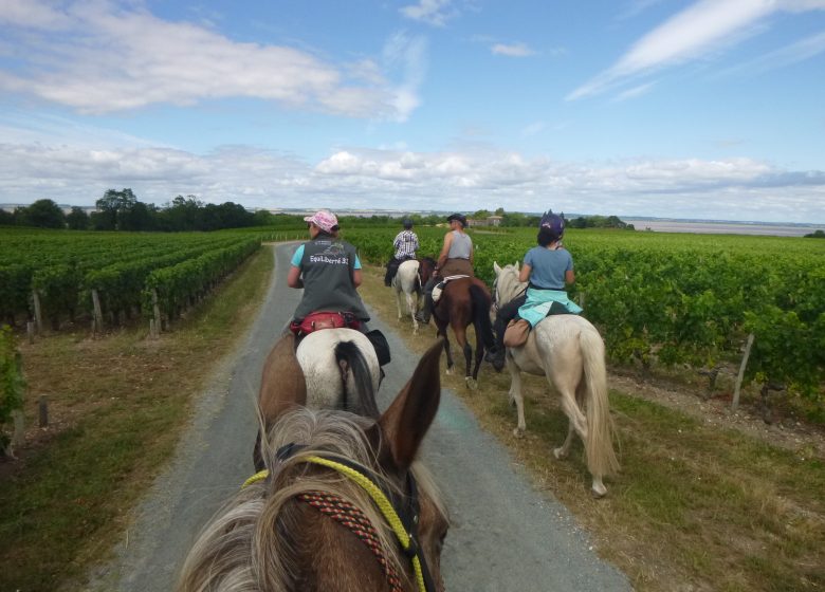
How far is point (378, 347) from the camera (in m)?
3.891
